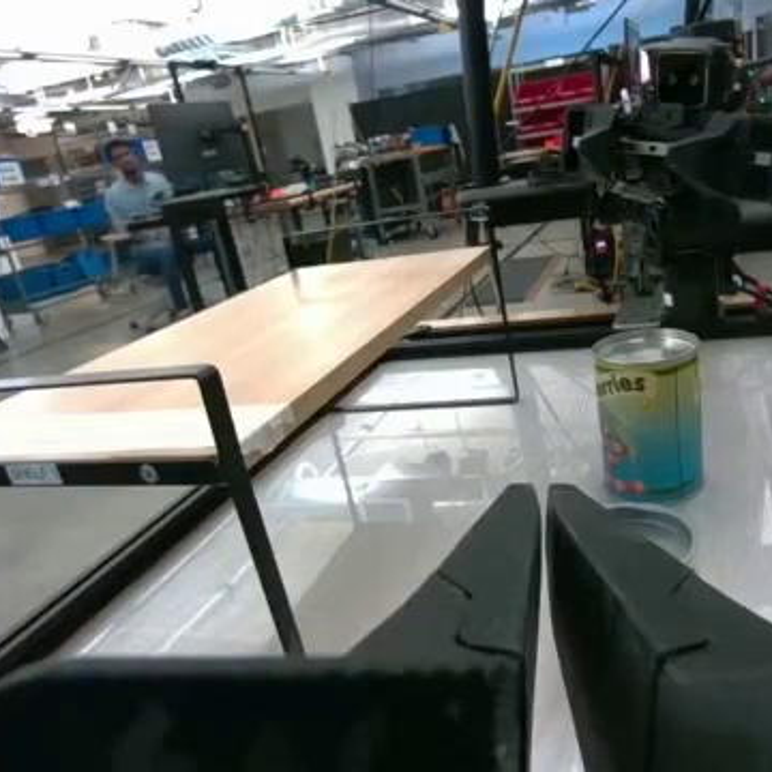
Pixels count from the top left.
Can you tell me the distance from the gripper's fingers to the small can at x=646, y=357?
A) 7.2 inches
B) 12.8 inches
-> B
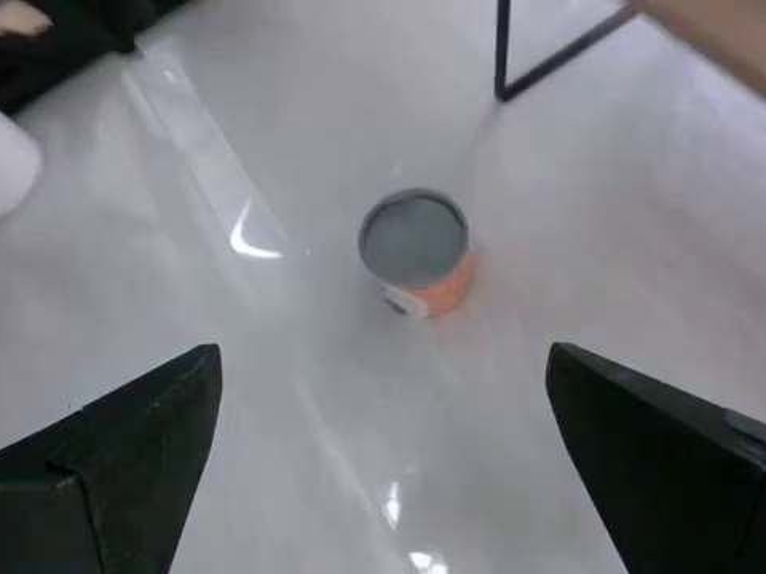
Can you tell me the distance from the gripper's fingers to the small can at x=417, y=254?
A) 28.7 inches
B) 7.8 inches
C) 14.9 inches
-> B
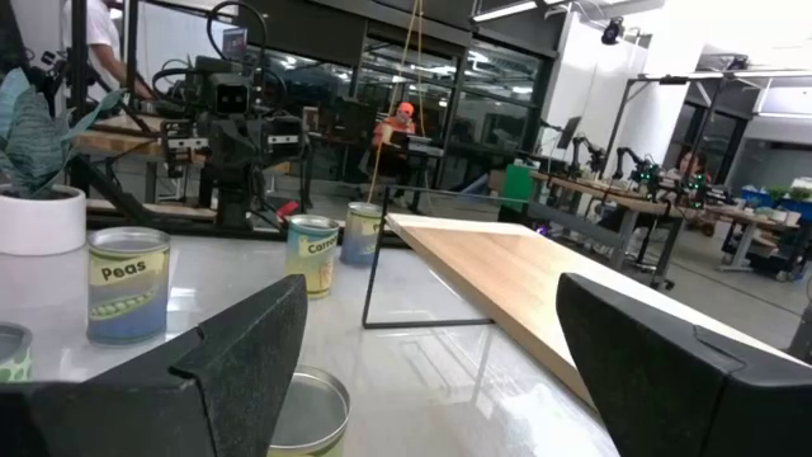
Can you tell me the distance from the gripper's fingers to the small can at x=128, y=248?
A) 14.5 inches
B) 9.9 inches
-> A
